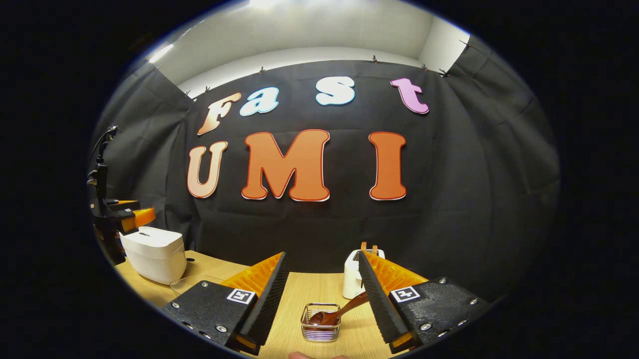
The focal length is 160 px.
Q1. How far would I have to move to get from the white toaster near column 352, row 279 to the wooden table near column 299, row 289 in a straight line, in m?
A1. 0.214

Q2. Compare the depth of the white toaster near column 352, row 279 and the wooden table near column 299, row 289; which is closer to the camera?
A2. white toaster

Q3. How far from the camera would you say point column 234, row 162 is, in m?
A3. 0.611

Q4. Which of point column 444, row 226 or point column 334, row 87 is the shorter distance from the camera?
A4. point column 444, row 226

Q5. Check which of point column 415, row 77 and point column 288, row 254 is farther from the camera.
A5. point column 415, row 77

